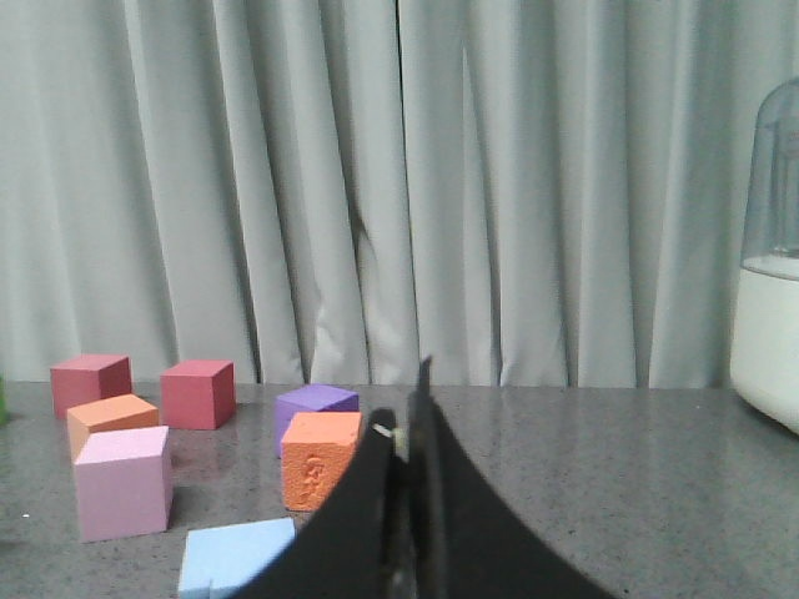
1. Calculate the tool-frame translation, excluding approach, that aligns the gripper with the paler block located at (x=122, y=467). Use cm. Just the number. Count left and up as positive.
20.5, -21.4
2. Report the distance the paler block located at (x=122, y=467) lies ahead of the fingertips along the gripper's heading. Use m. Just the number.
0.280
